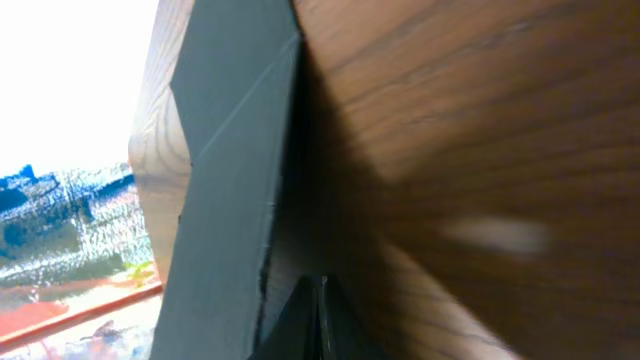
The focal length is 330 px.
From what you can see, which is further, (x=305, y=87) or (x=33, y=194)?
(x=33, y=194)

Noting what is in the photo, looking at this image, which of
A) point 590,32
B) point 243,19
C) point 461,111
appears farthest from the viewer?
point 243,19

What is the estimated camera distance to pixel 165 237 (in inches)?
22.94

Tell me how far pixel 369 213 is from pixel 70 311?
988 millimetres

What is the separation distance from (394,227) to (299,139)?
54mm

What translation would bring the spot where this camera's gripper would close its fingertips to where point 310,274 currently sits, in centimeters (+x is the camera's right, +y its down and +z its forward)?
(-0.3, 0.9, 5.3)

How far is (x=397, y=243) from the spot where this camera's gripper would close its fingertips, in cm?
2.9

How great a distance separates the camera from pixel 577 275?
6.0 centimetres

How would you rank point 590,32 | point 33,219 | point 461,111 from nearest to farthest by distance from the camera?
point 590,32 < point 461,111 < point 33,219

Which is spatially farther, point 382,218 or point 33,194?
point 33,194

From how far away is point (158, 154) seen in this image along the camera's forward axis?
43.7 centimetres

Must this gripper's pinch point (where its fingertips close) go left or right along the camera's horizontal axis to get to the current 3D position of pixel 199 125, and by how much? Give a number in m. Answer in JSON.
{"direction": "left", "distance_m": 0.086}

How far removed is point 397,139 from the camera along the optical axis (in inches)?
3.50

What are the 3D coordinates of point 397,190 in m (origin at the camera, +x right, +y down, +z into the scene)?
(0.023, 0.003, 0.093)

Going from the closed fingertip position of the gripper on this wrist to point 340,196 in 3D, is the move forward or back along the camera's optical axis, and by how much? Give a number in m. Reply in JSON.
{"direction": "forward", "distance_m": 0.021}

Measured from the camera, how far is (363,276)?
11.6cm

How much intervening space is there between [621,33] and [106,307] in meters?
1.049

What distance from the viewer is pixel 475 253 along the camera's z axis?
0.077 m

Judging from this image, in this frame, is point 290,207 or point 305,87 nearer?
point 305,87

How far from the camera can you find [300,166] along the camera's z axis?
0.442 ft

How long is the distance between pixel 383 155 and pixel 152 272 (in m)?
0.972

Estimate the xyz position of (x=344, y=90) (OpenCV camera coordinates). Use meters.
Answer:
(0.009, -0.028, 0.102)

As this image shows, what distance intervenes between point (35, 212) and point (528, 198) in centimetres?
101.0

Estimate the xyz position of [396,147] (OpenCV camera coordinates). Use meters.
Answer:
(0.022, -0.009, 0.090)

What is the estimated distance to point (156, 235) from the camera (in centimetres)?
69.2

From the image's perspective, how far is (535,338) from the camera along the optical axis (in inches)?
2.74

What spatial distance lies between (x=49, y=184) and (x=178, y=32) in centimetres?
79.0
